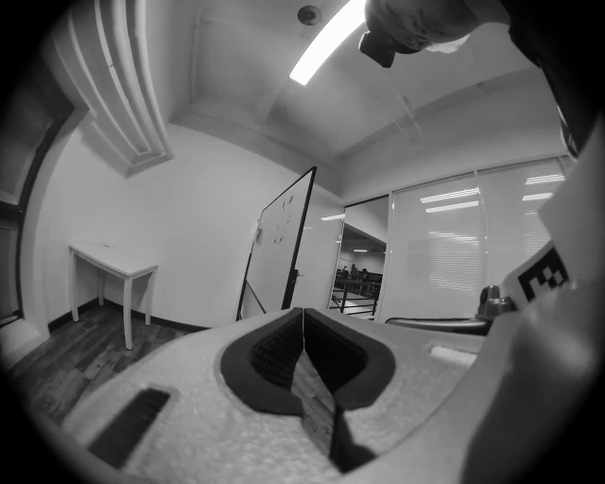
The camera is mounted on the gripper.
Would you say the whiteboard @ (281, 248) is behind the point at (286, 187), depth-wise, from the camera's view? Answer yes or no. No.
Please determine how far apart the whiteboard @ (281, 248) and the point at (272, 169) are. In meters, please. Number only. 1.58
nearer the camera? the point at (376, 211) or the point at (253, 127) point at (253, 127)
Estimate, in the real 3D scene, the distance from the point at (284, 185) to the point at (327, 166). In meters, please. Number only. 1.17
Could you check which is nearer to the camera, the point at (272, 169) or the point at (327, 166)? point at (272, 169)
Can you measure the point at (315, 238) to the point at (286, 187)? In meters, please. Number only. 0.88
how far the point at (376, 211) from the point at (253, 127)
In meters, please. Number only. 2.92
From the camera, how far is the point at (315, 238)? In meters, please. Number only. 2.18
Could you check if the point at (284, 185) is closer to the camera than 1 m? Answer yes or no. No.
